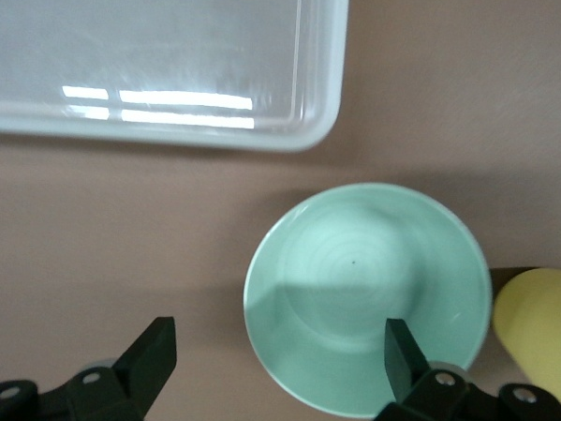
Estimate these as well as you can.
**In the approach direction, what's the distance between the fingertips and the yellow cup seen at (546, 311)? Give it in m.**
About 0.014 m along the axis.

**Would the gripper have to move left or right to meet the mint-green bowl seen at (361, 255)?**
For the mint-green bowl seen at (361, 255), it's right.

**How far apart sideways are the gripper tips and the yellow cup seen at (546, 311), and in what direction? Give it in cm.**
I'd say 13.1 cm right.

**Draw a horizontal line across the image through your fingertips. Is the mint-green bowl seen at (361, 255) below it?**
No.

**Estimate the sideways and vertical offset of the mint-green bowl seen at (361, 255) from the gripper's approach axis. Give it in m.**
The gripper should go 0.045 m right and 0.027 m up.

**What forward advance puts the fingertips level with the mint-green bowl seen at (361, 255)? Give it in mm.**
Approximately 53 mm.

